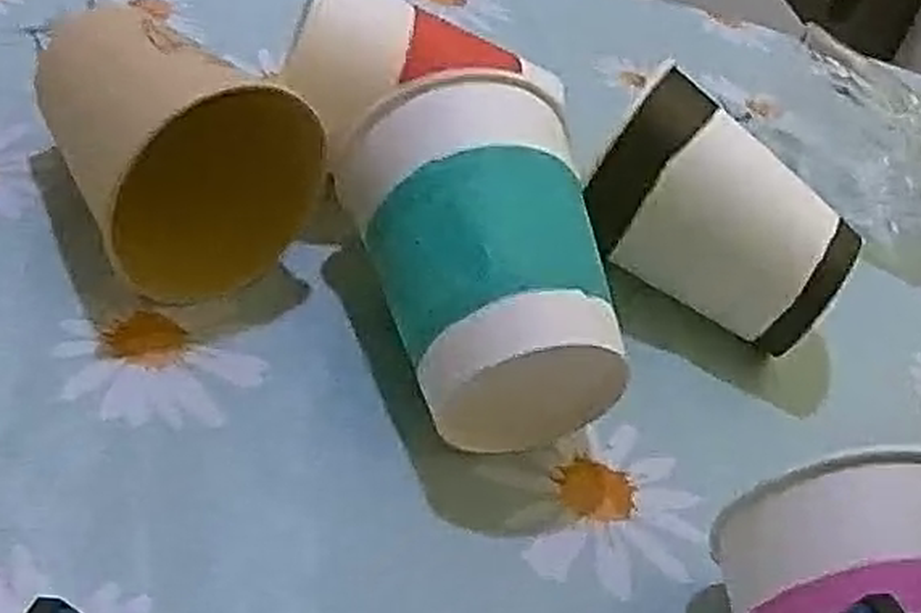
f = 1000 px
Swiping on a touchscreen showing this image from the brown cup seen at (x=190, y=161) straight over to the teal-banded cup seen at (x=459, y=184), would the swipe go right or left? right
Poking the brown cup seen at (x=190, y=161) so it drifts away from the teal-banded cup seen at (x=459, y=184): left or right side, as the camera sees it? right
